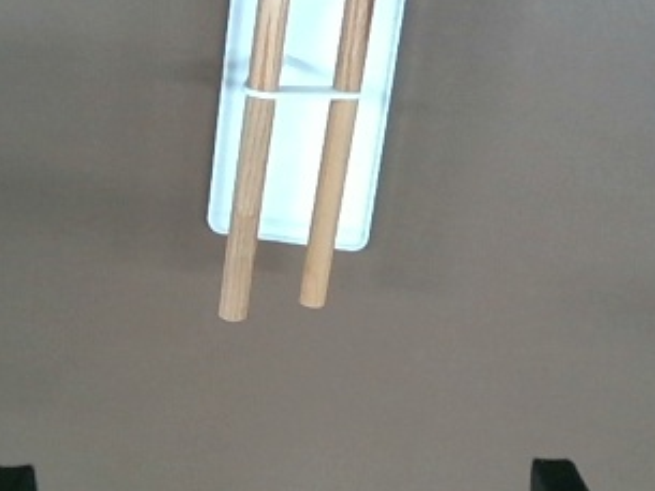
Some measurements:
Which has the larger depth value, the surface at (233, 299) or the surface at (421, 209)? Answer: The surface at (421, 209).
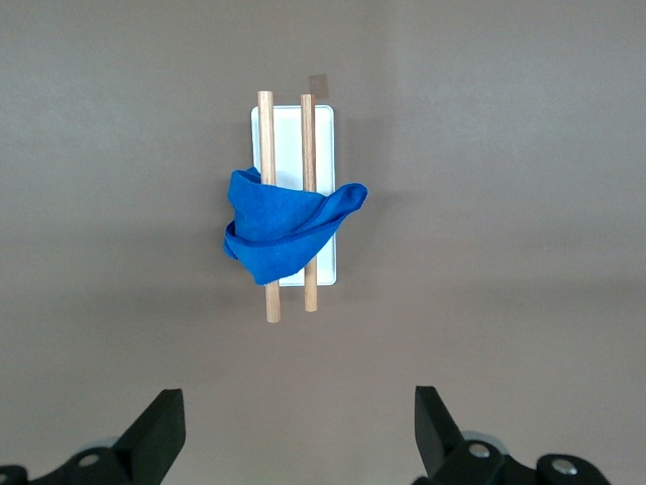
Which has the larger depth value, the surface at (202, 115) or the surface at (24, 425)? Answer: The surface at (24, 425).
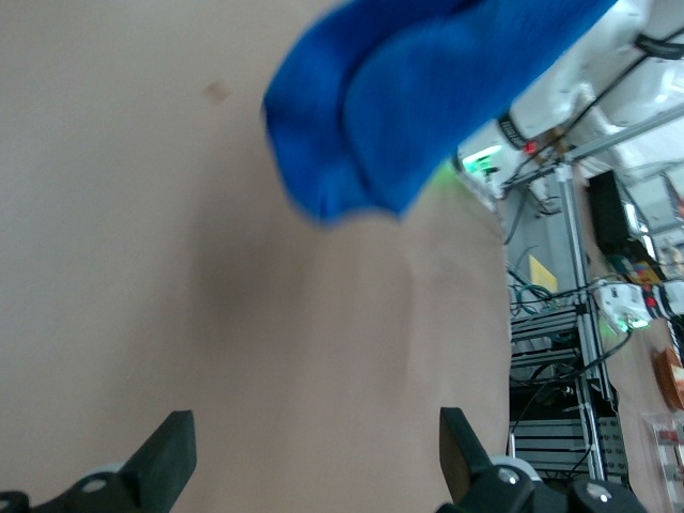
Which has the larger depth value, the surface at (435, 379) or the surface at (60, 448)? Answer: The surface at (435, 379).
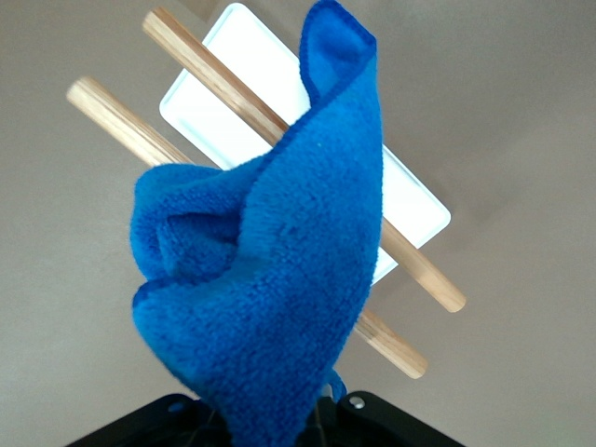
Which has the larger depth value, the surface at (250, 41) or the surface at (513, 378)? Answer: The surface at (513, 378).
